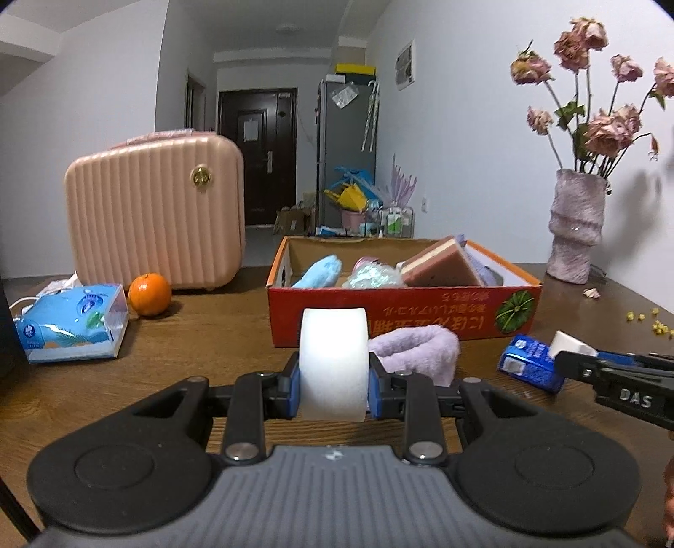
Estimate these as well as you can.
Query: Is it more than 1.7 m from the camera to the spot at x=362, y=21? Yes or no?
Result: yes
Query: I'd like the distance from the camera to the spot at x=444, y=367. I need it in m. Leave out the unit.
Result: 0.24
Query: Is the spot at x=489, y=444 in excess of 0.03 m from the lens? Yes or no?
Result: yes
Query: what is distance of the spot at x=253, y=128 to the camera
I need it in m. Leave out the unit.
Result: 4.16
Query: Which would the camera see as farther away: the spot at x=365, y=85 or the spot at x=120, y=364?
Result: spot at x=365, y=85
